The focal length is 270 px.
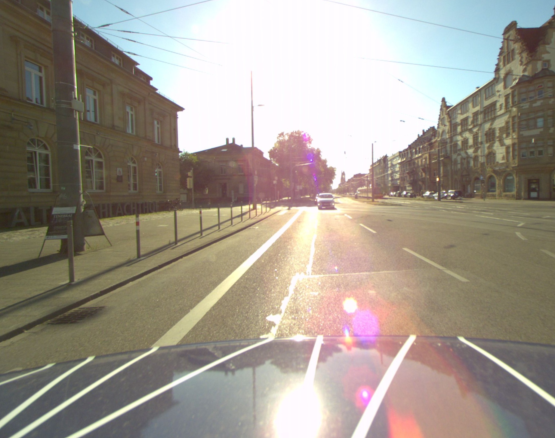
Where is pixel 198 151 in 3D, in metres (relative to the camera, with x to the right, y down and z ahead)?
(-15.38, -13.82, 58.04)

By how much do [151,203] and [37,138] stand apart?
860 cm

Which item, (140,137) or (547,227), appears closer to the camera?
(547,227)

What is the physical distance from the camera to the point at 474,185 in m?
43.2

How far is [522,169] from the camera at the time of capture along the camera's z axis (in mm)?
30290

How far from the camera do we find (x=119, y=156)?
68.0 ft

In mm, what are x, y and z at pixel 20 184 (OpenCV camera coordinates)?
(-11774, -1694, 14857)

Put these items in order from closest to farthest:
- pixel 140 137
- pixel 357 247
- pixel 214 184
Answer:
1. pixel 357 247
2. pixel 140 137
3. pixel 214 184

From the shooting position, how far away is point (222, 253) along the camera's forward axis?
866cm

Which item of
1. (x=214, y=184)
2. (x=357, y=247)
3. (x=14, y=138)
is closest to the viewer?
(x=357, y=247)

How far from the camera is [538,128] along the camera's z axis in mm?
28518

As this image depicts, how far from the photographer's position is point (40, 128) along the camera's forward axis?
15546mm

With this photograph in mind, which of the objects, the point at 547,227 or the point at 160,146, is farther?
the point at 160,146

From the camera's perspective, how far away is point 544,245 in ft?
22.6

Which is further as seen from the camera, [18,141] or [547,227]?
[18,141]

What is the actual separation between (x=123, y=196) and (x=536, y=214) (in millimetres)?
28048

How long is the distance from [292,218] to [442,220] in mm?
9164

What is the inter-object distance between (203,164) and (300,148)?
2175 centimetres

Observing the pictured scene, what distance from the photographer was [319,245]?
29.4ft

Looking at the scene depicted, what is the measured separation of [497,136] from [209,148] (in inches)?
2064

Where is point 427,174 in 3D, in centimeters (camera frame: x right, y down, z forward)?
(3417, -1004, 5707)

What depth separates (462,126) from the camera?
46.0m

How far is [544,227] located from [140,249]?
15.4m
